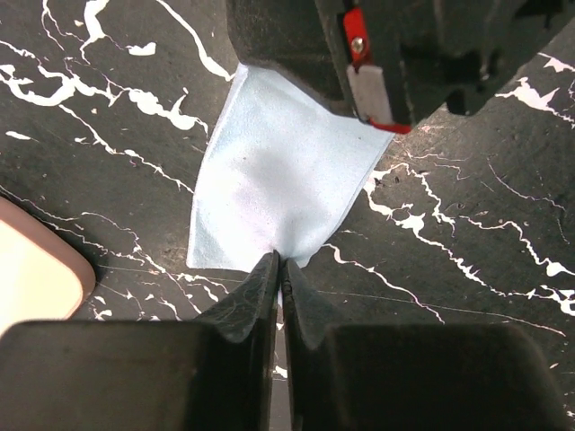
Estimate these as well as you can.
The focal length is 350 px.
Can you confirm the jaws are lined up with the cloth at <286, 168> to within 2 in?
yep

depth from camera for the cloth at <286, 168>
5.5 in

